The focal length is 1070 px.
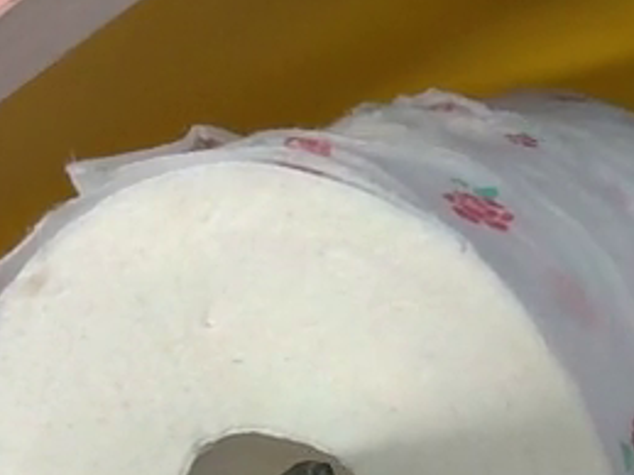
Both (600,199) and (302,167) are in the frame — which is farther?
(600,199)

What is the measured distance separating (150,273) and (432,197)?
40 mm

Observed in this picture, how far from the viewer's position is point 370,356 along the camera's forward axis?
13.4 centimetres

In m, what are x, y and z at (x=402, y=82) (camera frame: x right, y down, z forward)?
(0.023, -0.040, 0.282)

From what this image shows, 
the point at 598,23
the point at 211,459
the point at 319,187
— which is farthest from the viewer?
the point at 598,23

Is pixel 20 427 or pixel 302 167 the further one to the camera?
pixel 20 427

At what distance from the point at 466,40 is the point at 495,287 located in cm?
15.8

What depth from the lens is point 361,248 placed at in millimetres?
132

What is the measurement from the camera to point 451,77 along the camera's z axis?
0.893 feet

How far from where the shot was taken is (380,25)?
0.957 feet

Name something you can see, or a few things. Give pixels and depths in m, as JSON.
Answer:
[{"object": "white flower-print roll", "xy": [226, 329], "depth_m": 0.144}]

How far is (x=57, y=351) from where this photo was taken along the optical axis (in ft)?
0.515

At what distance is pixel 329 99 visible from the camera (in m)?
0.297

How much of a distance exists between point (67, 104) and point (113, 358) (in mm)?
229

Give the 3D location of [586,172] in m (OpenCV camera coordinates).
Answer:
(0.042, -0.010, 0.163)

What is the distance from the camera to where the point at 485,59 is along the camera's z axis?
0.266 metres

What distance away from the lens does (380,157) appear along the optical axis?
0.137 meters

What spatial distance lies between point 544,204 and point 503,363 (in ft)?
0.094
